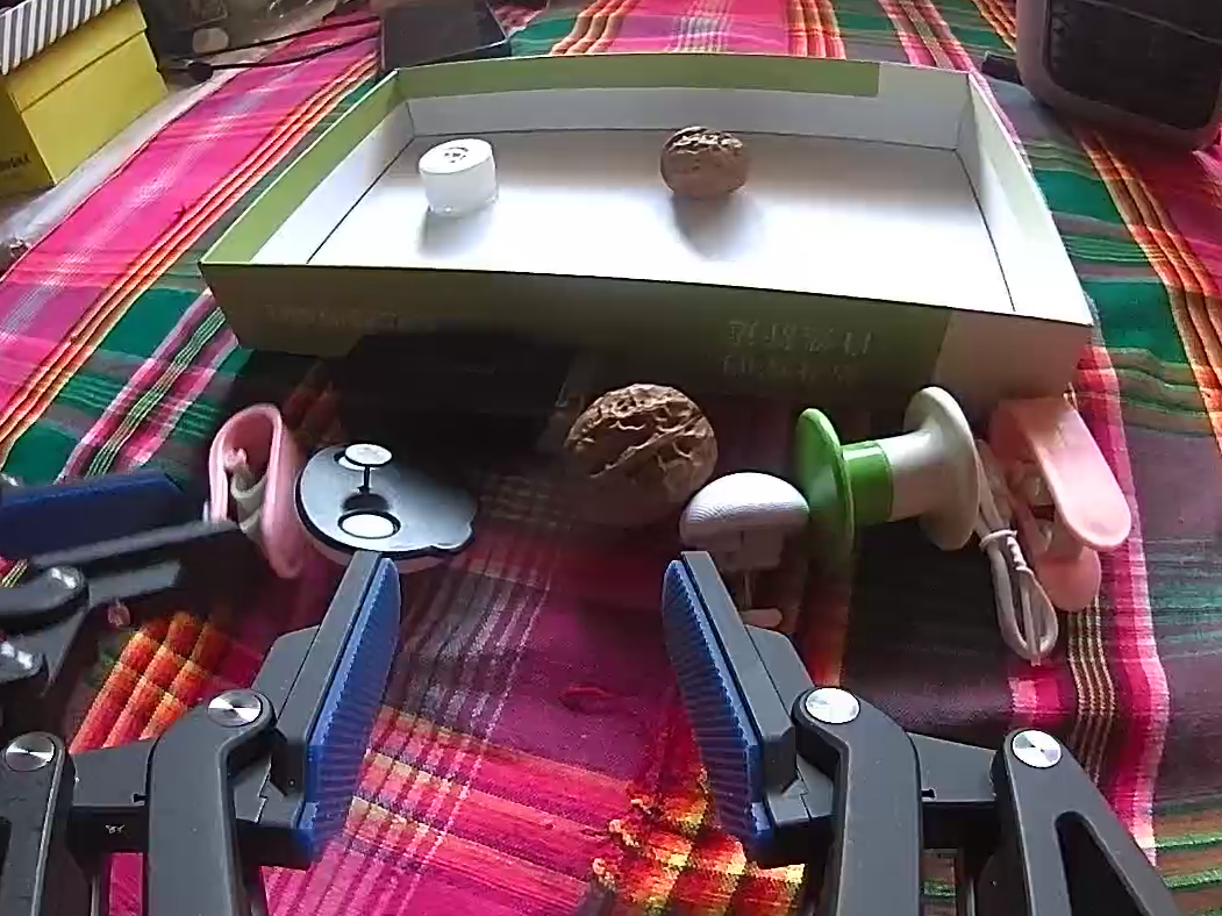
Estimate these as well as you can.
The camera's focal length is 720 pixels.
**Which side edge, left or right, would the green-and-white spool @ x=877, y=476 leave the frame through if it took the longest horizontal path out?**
Left

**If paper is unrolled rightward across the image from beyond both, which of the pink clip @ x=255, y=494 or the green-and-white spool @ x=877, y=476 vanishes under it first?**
The pink clip

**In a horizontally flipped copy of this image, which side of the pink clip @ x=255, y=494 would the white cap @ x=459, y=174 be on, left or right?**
Left

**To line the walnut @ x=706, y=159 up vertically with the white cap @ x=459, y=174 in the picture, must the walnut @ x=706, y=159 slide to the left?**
Yes

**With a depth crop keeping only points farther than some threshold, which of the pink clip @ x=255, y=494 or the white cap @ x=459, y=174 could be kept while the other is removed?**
The white cap

